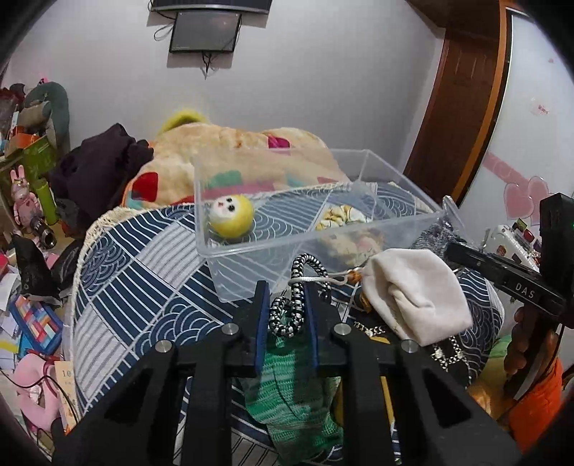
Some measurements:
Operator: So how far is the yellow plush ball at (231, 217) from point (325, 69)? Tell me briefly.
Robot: Looks like 161.7 cm.
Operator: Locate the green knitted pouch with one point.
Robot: (294, 387)
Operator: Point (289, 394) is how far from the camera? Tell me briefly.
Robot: Approximately 9.7 cm.
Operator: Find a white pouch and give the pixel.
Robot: (413, 294)
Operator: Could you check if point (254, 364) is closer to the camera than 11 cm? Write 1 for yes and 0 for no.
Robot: 1
